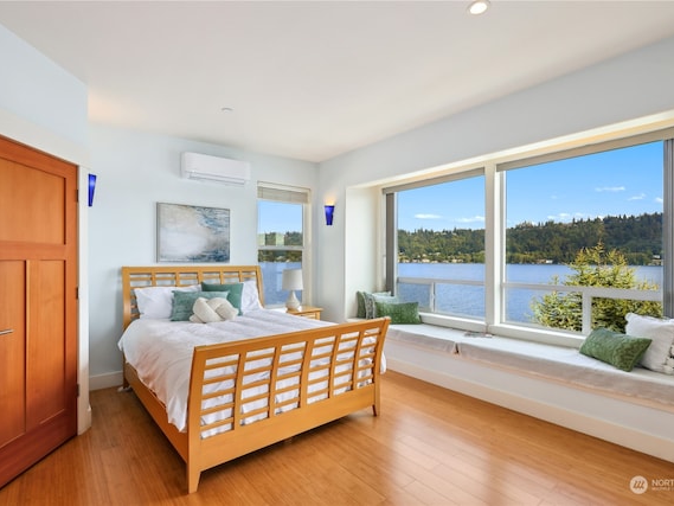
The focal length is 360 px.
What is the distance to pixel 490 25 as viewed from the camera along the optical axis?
2.19 meters

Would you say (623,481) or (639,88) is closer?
(623,481)

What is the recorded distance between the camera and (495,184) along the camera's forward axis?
12.8 ft

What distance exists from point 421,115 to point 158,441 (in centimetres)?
370

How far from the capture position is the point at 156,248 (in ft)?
13.5

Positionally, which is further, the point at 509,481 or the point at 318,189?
the point at 318,189

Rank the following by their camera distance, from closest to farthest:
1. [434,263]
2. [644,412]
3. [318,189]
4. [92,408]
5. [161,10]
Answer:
[161,10] < [644,412] < [92,408] < [434,263] < [318,189]

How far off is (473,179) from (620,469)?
2982 mm

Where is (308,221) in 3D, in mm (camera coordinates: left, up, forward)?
(437, 493, 5498)

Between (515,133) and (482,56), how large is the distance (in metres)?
0.91

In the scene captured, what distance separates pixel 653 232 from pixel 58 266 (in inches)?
181

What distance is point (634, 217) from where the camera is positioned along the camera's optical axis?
300cm

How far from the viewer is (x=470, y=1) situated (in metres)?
1.99

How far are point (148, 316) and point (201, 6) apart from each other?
113 inches

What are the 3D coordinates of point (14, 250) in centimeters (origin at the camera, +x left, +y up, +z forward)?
(198, 1, 220)

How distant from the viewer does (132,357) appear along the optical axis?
3.10 meters

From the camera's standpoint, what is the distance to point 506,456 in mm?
2387

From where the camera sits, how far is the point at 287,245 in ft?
17.3

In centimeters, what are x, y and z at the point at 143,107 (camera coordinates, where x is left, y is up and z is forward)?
(182, 137, 337)

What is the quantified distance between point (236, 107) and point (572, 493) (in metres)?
3.85

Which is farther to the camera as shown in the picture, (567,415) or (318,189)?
(318,189)

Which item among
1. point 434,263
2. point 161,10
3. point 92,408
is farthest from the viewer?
point 434,263

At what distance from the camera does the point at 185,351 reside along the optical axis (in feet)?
8.06
